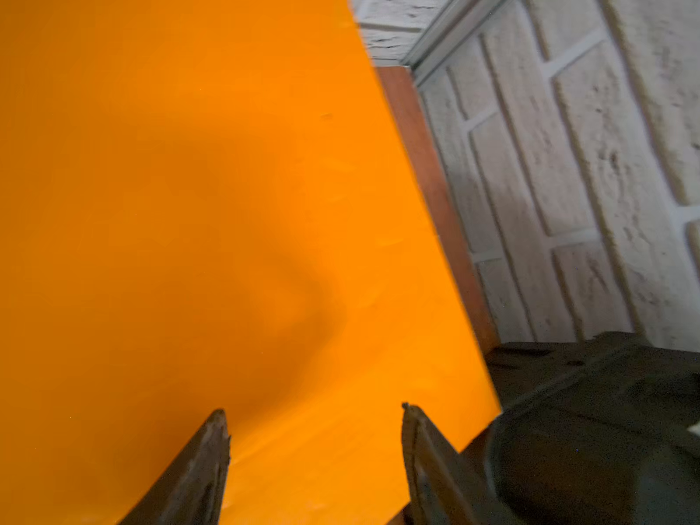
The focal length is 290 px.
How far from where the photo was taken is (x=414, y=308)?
15.3 centimetres

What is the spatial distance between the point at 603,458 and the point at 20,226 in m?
0.242

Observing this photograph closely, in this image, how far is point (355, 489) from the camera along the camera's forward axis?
0.127 meters

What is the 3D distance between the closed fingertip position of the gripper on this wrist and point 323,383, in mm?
31

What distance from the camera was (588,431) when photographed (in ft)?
0.532

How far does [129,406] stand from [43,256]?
52 millimetres

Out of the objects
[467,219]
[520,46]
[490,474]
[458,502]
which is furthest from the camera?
[467,219]

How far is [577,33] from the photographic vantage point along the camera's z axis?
26.8 cm

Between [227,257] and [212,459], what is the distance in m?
0.062

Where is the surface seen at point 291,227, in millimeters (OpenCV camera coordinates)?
(-26, -15, 127)

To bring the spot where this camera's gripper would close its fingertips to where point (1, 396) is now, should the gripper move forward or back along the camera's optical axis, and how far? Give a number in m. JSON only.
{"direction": "back", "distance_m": 0.020}

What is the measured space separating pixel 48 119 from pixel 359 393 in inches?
6.03

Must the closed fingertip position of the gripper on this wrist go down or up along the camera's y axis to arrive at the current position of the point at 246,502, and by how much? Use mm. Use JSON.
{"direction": "down", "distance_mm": 34}

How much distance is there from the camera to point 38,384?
0.080 metres

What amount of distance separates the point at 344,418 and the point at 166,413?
7.0 centimetres

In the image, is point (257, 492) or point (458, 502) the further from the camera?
point (257, 492)

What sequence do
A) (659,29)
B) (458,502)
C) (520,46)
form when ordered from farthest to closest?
(520,46)
(659,29)
(458,502)

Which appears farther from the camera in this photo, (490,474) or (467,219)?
(467,219)

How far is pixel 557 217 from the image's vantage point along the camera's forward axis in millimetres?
313

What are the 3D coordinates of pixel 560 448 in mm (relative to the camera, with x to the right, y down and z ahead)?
(101, 84, 156)

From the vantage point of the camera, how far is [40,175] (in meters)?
0.087

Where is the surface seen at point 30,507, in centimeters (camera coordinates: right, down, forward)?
(-9.5, 6.8, 7.9)

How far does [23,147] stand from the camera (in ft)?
0.282

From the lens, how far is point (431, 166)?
0.344 metres

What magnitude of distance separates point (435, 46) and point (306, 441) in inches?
15.93

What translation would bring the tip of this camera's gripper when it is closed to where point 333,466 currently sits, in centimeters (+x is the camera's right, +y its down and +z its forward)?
(0.2, 3.0, 2.9)

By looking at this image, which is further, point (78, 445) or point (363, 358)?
point (363, 358)
